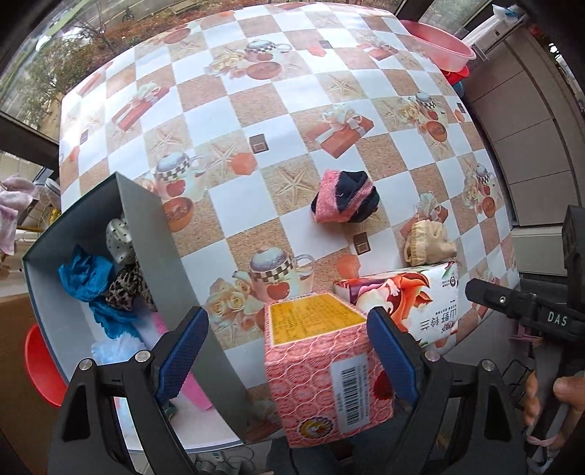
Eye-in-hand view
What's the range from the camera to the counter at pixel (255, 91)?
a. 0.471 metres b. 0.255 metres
b. 0.255 metres
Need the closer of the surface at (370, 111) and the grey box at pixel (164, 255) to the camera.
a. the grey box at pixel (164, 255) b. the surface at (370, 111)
a. the grey box at pixel (164, 255)
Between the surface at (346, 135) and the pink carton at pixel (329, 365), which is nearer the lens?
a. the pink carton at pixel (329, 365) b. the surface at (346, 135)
a. the pink carton at pixel (329, 365)
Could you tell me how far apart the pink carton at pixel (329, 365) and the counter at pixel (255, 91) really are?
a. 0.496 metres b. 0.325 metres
b. 0.325 metres
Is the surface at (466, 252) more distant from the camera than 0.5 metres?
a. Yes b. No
b. No
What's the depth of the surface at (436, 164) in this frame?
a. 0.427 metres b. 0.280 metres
b. 0.280 metres
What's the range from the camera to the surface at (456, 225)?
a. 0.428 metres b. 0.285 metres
b. 0.285 metres
